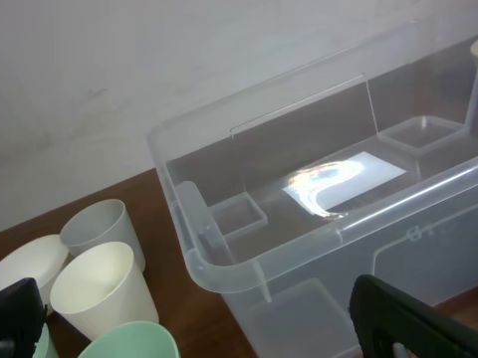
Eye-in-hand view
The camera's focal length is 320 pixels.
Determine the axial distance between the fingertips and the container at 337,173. Approx. 0.303 m.
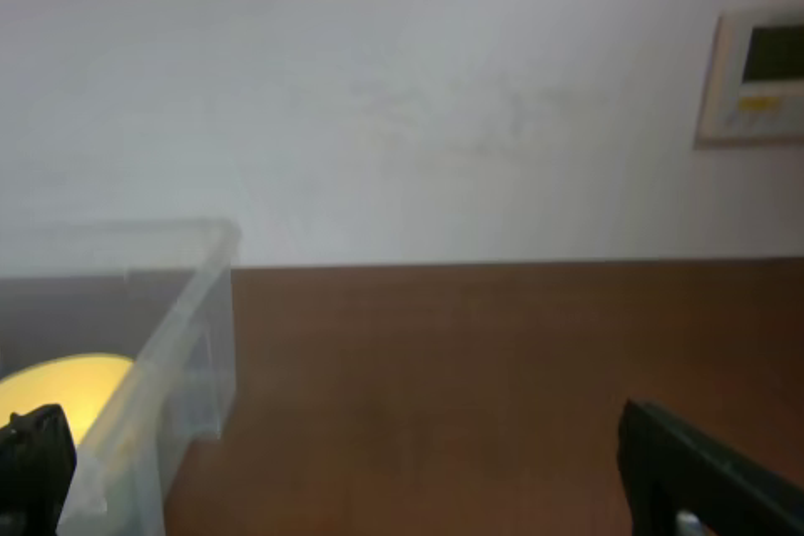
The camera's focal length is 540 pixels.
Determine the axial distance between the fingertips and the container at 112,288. Approx. 0.306 m.
